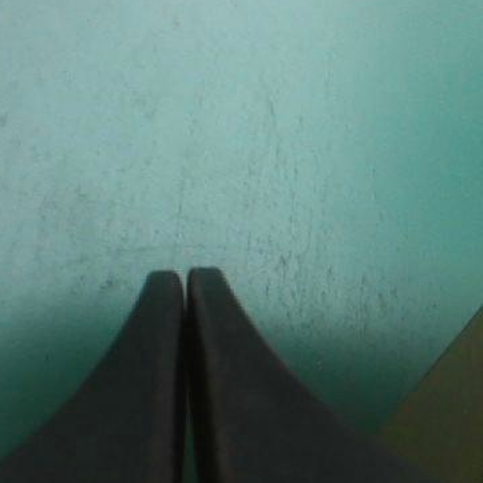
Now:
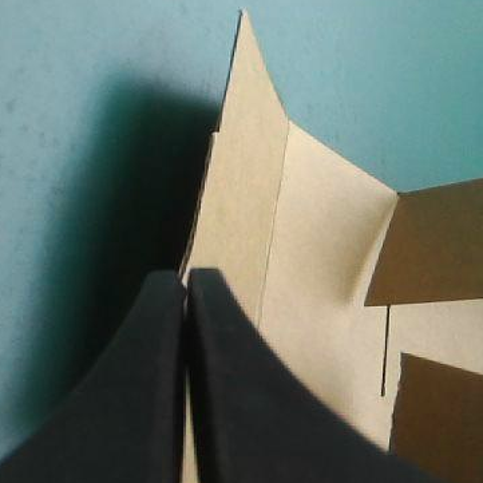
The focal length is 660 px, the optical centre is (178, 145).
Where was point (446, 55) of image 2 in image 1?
[436, 66]
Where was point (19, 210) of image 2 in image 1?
[11, 224]
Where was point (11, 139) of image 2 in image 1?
[3, 153]
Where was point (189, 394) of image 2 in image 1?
on the gripper
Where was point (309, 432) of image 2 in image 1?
on the gripper
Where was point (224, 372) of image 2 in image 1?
on the gripper
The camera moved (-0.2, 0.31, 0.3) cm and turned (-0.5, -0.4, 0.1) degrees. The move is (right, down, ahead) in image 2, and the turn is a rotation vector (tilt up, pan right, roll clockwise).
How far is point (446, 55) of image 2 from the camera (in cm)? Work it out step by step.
Same point in image 1: (436, 66)
Lens distortion: small
With the camera's turn undone = (436, 66) rotated by (0.5, 0.4, -0.1) degrees = (441, 59)
Shift in x = 441 - 446 = -5 px, too small to triangulate
Depth by eye: about 50.4 cm
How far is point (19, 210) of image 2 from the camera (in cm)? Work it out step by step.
Same point in image 1: (11, 224)
Lens distortion: small
With the camera's turn undone = (11, 224) rotated by (0.5, 0.4, -0.1) degrees = (16, 218)
Shift in y = 218 - 210 = 8 px, too small to triangulate
Depth by eye: about 24.9 cm
